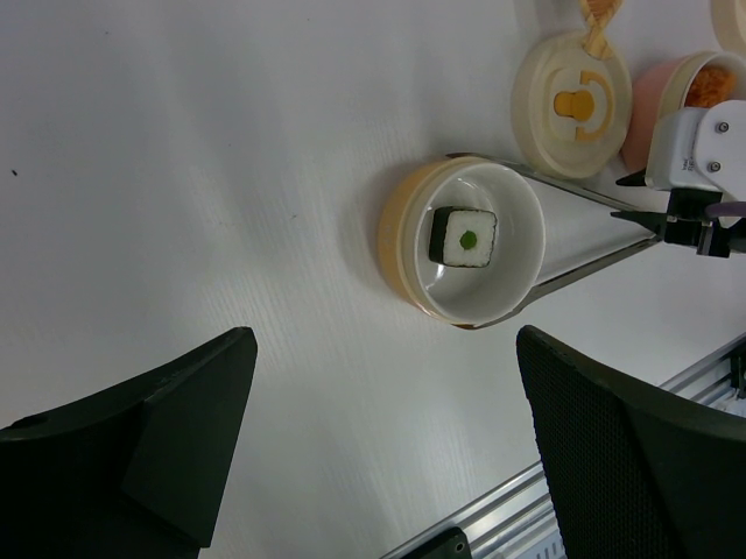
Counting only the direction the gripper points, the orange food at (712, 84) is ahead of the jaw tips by 0.30m.
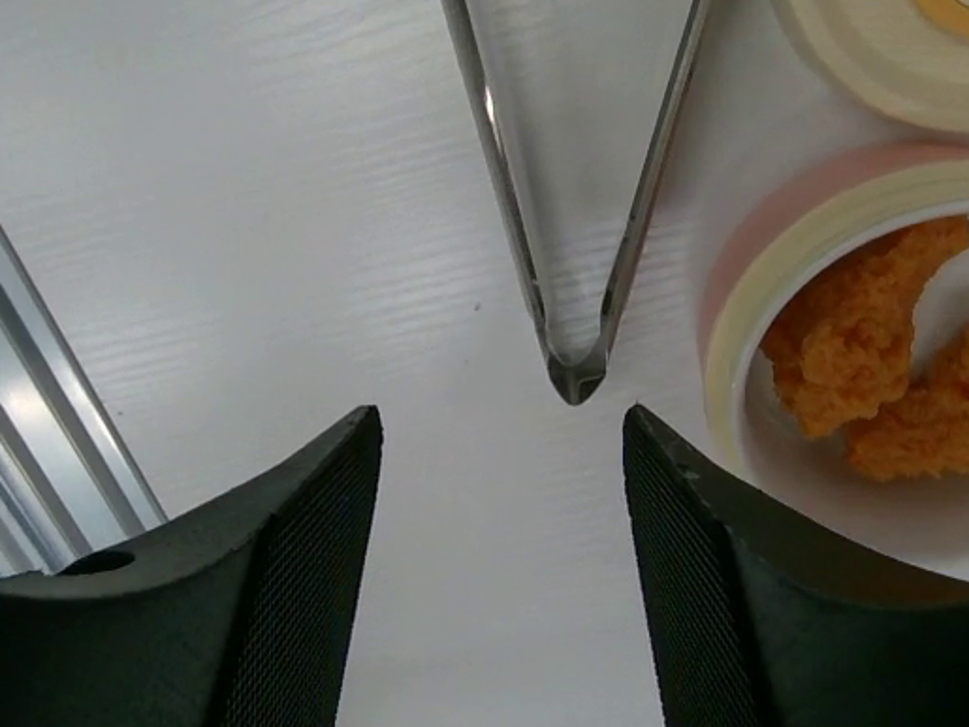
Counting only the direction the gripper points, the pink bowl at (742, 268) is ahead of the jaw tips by 0.06m.
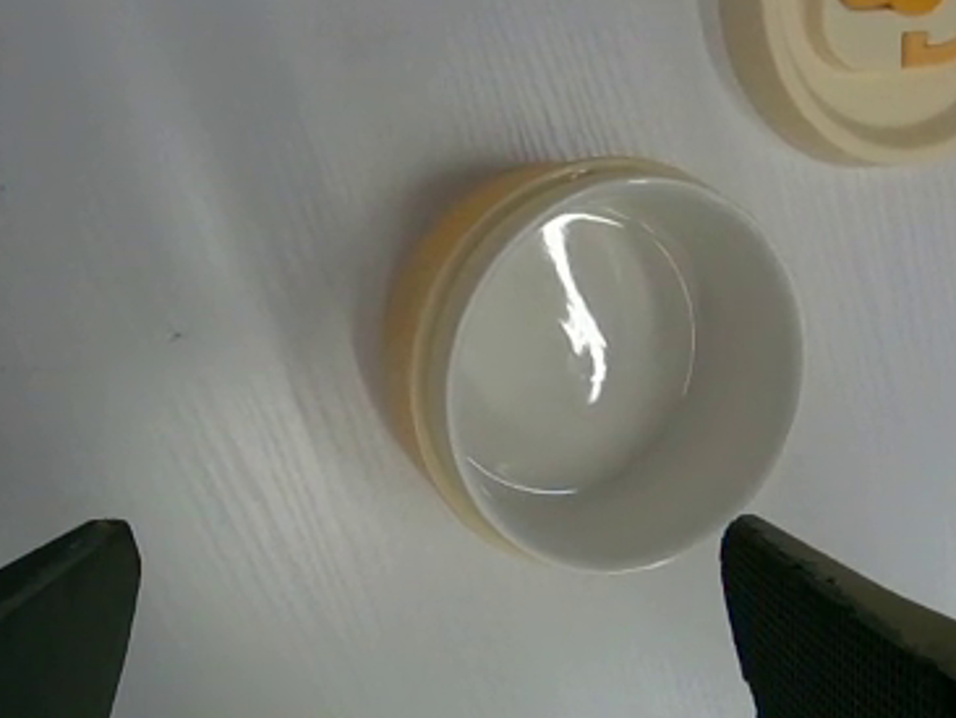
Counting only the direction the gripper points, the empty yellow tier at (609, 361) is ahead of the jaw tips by 0.14m.
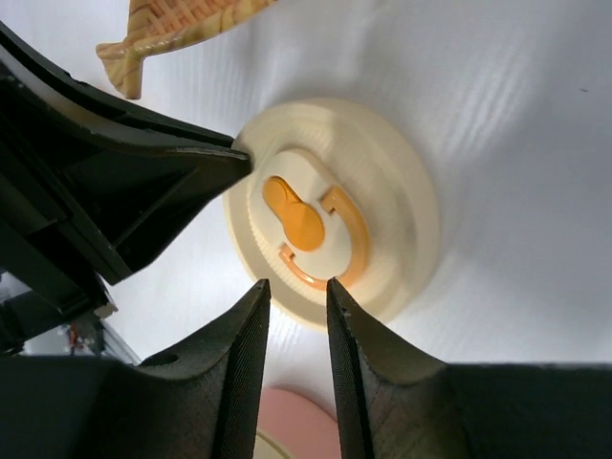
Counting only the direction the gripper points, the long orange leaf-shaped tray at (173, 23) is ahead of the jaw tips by 0.09m.
